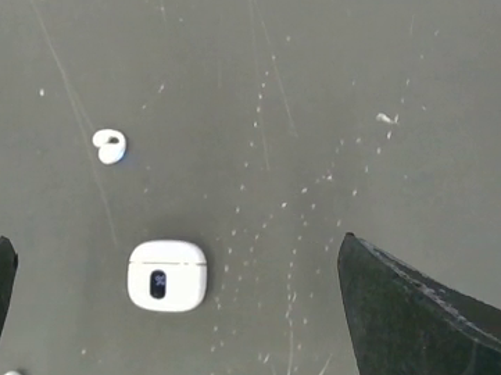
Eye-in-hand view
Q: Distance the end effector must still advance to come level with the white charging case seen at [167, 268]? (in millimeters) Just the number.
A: 96
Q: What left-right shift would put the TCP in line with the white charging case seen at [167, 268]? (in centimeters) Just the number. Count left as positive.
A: +1.0
